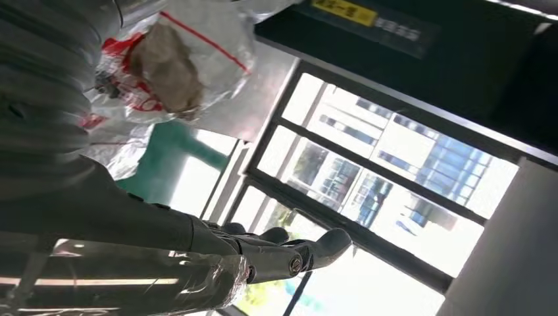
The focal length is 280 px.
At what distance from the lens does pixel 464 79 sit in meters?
0.349

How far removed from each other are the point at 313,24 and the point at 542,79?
0.951 feet

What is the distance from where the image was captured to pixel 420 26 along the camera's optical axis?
0.370 m

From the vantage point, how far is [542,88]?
330 mm

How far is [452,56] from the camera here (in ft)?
1.161

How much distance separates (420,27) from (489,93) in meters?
0.121

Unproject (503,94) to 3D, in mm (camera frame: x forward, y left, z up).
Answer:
(338, -272, 81)

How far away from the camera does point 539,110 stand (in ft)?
1.081

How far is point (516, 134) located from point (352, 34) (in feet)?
0.787

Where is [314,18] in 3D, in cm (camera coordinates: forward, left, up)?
(40.9, -5.3, 20.7)

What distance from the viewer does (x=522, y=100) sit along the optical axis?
33.4cm

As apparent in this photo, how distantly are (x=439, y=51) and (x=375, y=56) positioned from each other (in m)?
0.079

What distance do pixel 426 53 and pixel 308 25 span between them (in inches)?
6.48

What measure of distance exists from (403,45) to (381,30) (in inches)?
1.42

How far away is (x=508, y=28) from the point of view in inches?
13.34

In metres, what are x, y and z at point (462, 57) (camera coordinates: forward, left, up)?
(0.351, -0.230, 0.130)

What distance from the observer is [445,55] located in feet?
1.169

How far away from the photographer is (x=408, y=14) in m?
0.377
